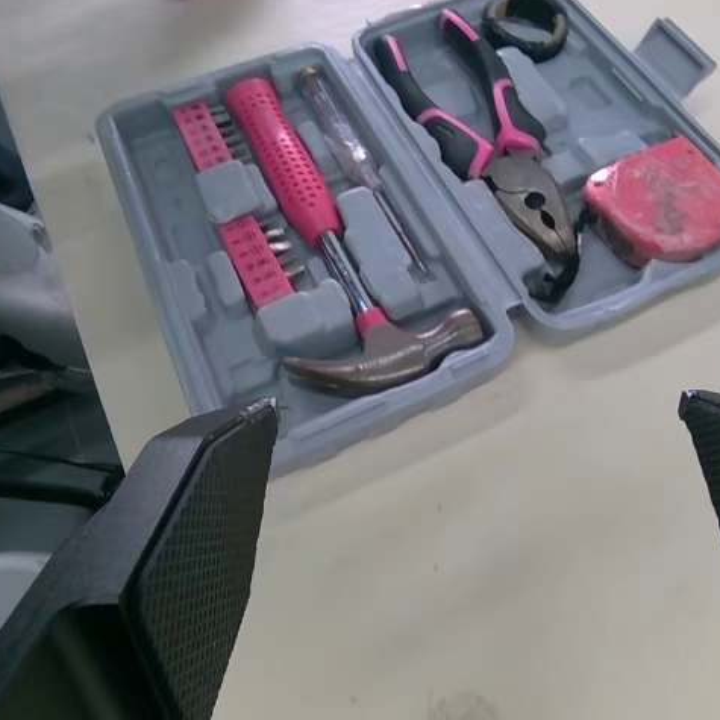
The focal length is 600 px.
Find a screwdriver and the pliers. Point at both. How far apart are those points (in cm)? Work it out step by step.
Screwdriver: pixel (358, 165), depth ≈ 26.8 cm
Pliers: pixel (523, 188), depth ≈ 25.9 cm
Offset in the image plane ≈ 7.4 cm
Depth offset = 26.8 - 25.9 = 0.9 cm
Straight-line distance = sqrt(offset in the image plane^2 + depth offset^2) = sqrt(7.4^2 + 0.9^2) = 7.5 cm
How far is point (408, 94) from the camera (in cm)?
28.6
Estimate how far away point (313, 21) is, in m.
0.343
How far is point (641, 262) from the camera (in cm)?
24.6
